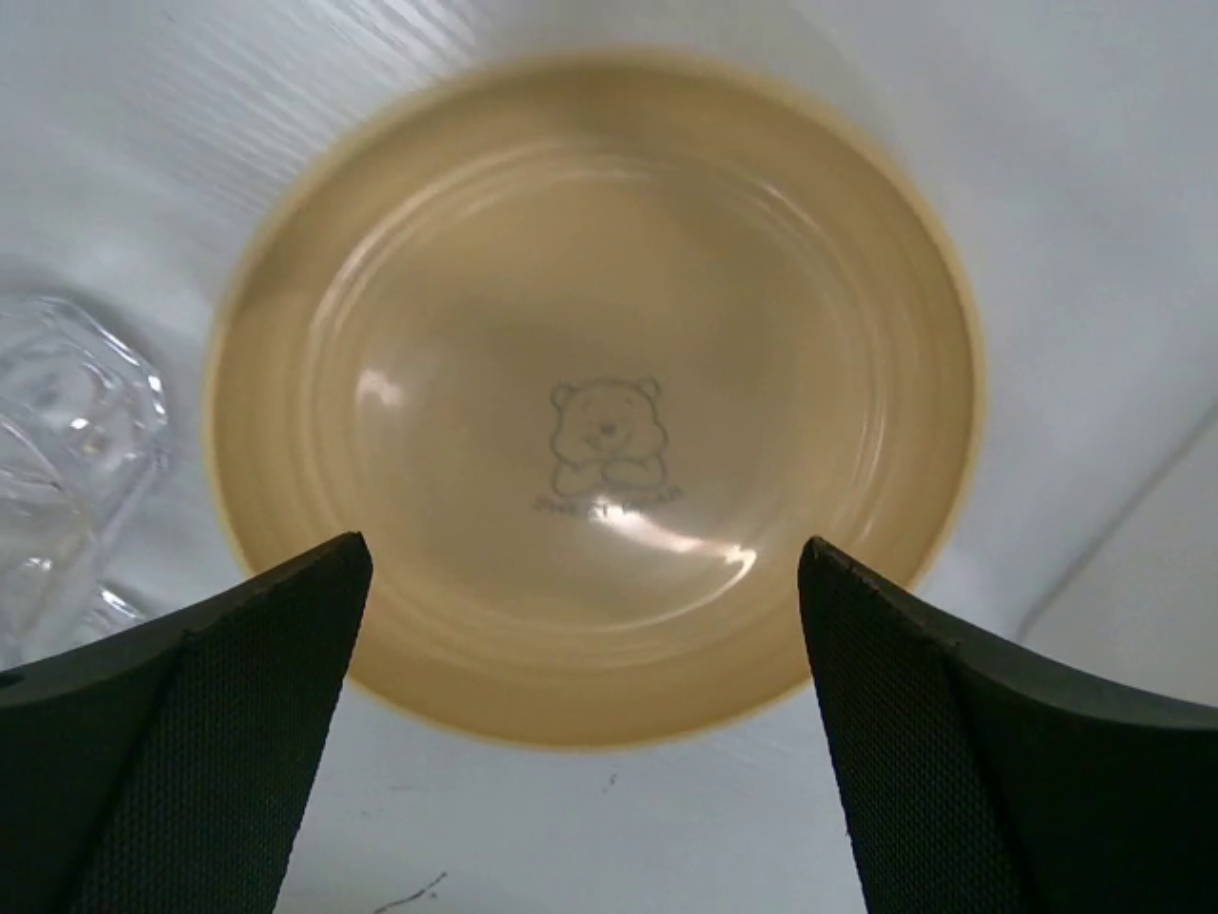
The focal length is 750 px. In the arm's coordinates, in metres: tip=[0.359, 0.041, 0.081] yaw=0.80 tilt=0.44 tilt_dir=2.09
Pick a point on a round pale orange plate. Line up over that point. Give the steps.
Round pale orange plate: at (594, 381)
Going straight down, the gripper lands at: (557, 415)
Error right in the picture ≈ 0.010 m
Error up in the picture ≈ 0.010 m
Picture right, in the arm's axes = (cos(yaw), sin(yaw)) = (cos(0.80), sin(0.80)) = (0.697, 0.717)
Picture up, in the arm's axes = (-sin(yaw), cos(yaw)) = (-0.717, 0.697)
Move = error right × picture right + error up × picture up = 0.010 × (0.697, 0.717) + 0.010 × (-0.717, 0.697) = (0.000, 0.014) m
Goal = tip + move = (0.359, 0.041) + (0.000, 0.014) = (0.359, 0.055) m
Distance to move = √(0.000² + 0.014²) = 0.014 m
Lined up before the move (within 0.02 m)? 0.014 < 0.02, so yes
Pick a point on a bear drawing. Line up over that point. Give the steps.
Bear drawing: at (604, 438)
Going straight down, the gripper lands at: (557, 415)
Error right in the picture ≈ 0.013 m
Error up in the picture ≈ -0.007 m
Picture right, in the arm's axes = (cos(yaw), sin(yaw)) = (cos(0.80), sin(0.80)) = (0.697, 0.717)
Picture up, in the arm's axes = (-sin(yaw), cos(yaw)) = (-0.717, 0.697)
Move = error right × picture right + error up × picture up = 0.013 × (0.697, 0.717) + (-0.007) × (-0.717, 0.697) = (0.014, 0.004) m
Goal = tip + move = (0.359, 0.041) + (0.014, 0.004) = (0.373, 0.045) m
Distance to move = √(0.014² + 0.004²) = 0.015 m
Lined up before the move (within 0.02 m)? 0.015 < 0.02, so yes
